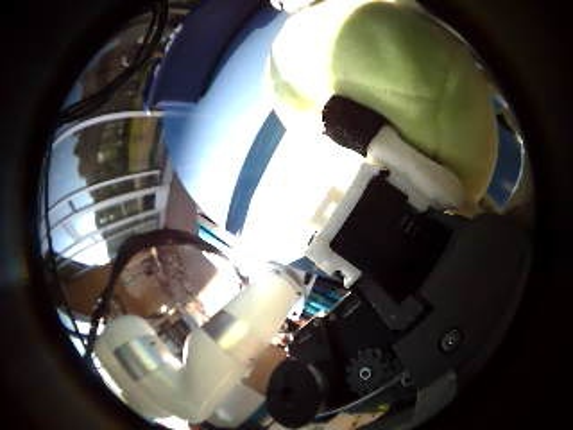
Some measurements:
Input: What is the Euclidean distance between the surface at (x=203, y=224) and the surface at (x=197, y=196)?
Output: 14.1cm.
Input: From this vantage point, how far off is the surface at (x=179, y=201)?
Output: 204.8cm.
Input: Please compute the straight-line distance between the surface at (x=219, y=214) and the surface at (x=172, y=219).
Output: 339.6cm.
Input: Depth reading at the surface at (x=298, y=276)?
Output: 22.8cm.
Input: The surface at (x=237, y=129) is how far from the camera?
Output: 16.2cm.
Input: The surface at (x=197, y=196) — depth?
Output: 26.0cm.
Input: So is the surface at (x=203, y=224) further from the camera than 57cm, would you say? Write 1 for yes and 0 for no.
Output: 0
